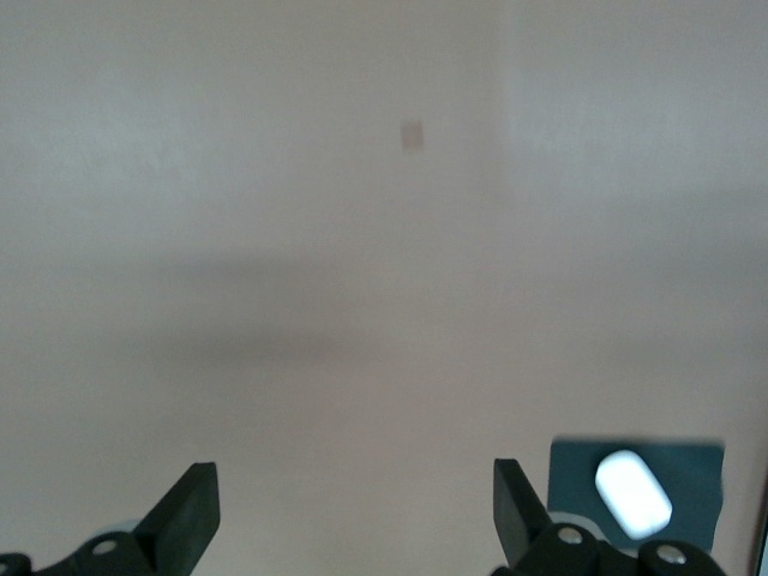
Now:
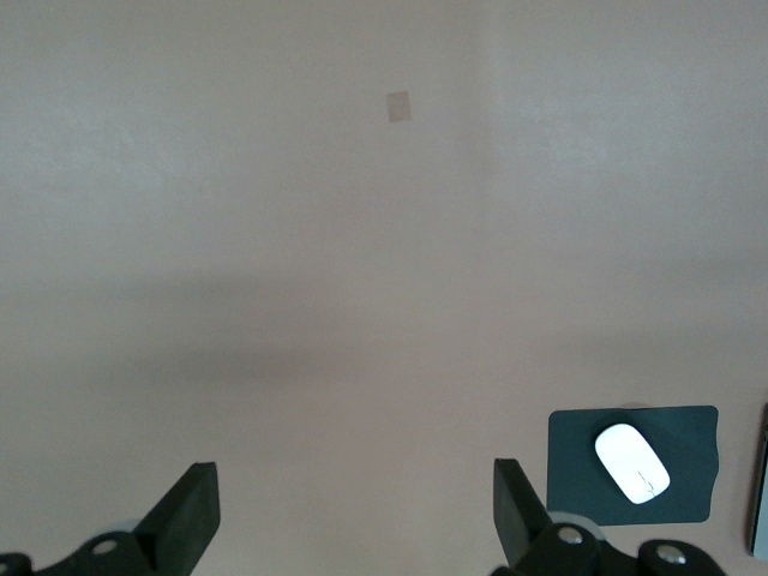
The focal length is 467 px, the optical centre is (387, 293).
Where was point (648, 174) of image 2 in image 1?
[661, 208]
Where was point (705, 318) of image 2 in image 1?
[714, 352]
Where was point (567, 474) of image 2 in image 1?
[568, 498]
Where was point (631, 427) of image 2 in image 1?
[635, 454]
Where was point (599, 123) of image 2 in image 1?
[612, 155]
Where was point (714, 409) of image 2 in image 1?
[721, 443]
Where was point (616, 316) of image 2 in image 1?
[623, 346]
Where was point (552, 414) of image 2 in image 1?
[555, 439]
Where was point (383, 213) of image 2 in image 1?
[395, 237]
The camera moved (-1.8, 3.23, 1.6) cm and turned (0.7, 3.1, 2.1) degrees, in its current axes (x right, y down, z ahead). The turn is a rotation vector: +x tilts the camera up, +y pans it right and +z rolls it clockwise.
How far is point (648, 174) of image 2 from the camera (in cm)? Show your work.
Same point in image 1: (661, 208)
Lens distortion: small
Corrected for the turn = (661, 208) rotated by (-0.7, -3.1, -2.1) degrees = (624, 207)
Parallax in y = 207 - 174 = 33 px
Pixels from centre = 207 - 293 = -86 px
Depth = (focal length × move down - pixels from centre × move ahead) / parallax = (467 × 3.23 - (-86) × 1.6) / 33 = (1508.41 - (-137.6)) / 33 = 1646.01 / 33 = 49.9 cm
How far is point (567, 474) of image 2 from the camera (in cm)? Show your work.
Same point in image 1: (568, 498)
Lens distortion: small
Corrected for the turn = (568, 498) rotated by (-0.7, -3.1, -2.1) degrees = (548, 495)
Parallax in y = 495 - 474 = 21 px
Pixels from centre = 495 - 293 = 202 px
Depth = (focal length × move down - pixels from centre × move ahead) / parallax = (467 × 3.23 - 202 × 1.6) / 21 = (1508.41 - 323.2) / 21 = 1185.21 / 21 = 56.4 cm
